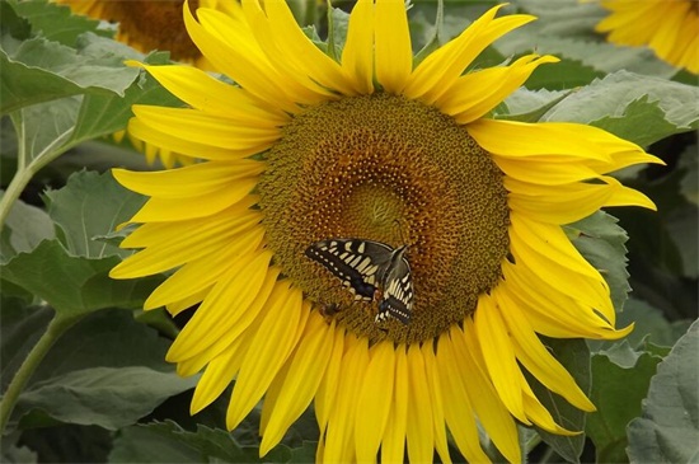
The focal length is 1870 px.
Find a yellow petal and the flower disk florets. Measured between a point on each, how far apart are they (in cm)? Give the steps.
Yellow petal: pixel (215, 95), depth ≈ 83.7 cm
Flower disk florets: pixel (389, 205), depth ≈ 89.5 cm
Difference across the image ≈ 9.3 cm
Depth difference = 89.5 - 83.7 = 5.8 cm
Distance = √(difference across the image² + depth difference²) = √(9.3² + 5.8²) = 11.0 cm
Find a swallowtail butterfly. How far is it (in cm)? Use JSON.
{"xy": [370, 273], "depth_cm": 83.6}
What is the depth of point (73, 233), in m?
1.040
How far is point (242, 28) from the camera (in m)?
0.830
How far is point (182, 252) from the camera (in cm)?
86.8
